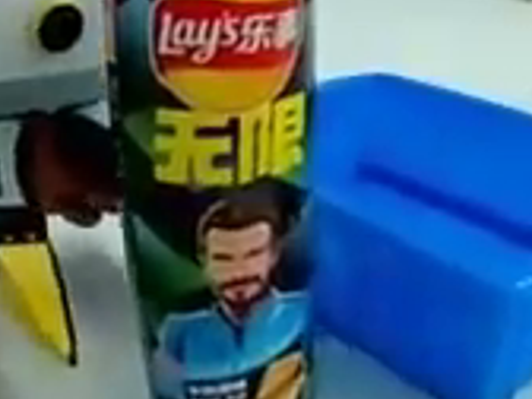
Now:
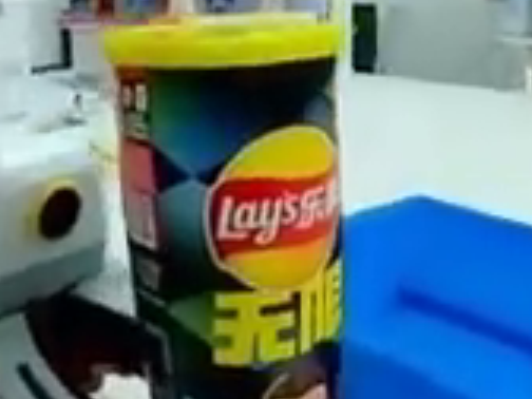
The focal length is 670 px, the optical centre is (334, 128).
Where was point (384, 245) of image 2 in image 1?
[348, 117]
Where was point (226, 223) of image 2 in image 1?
[166, 38]
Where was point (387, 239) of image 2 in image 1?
[351, 111]
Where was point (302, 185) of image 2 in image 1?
[246, 9]
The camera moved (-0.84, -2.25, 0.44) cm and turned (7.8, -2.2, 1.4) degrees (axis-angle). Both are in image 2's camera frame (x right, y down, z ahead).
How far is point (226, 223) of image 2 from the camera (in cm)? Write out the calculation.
In image 1: (166, 38)
Lens distortion: small
Without the rotation = (166, 38) rotated by (-7.8, 2.2, -1.4) degrees = (193, 134)
Parallax in y = 134 - 223 = -89 px
Pixels from centre = 134 - 128 = 6 px
Depth = (focal length * move down - pixels from centre * move ahead) / parallax = (670 * (-2.25) - 6 * 0.44) / (-89) = (-1507.5 - 2.64) / (-89) = -1510.14 / (-89) = 17.0 cm
